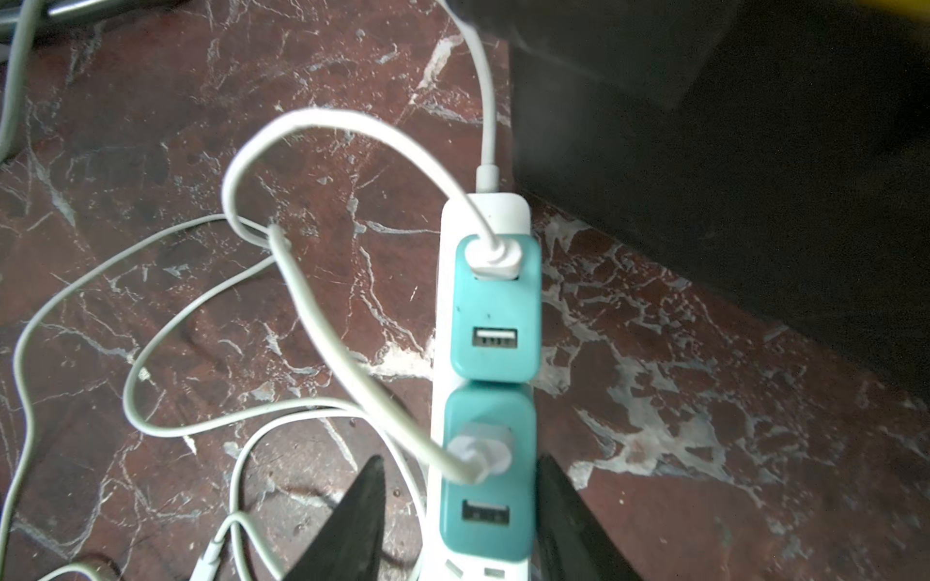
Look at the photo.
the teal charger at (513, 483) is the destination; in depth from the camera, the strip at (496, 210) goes closer
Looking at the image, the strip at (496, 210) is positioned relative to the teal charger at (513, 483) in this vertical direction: up.
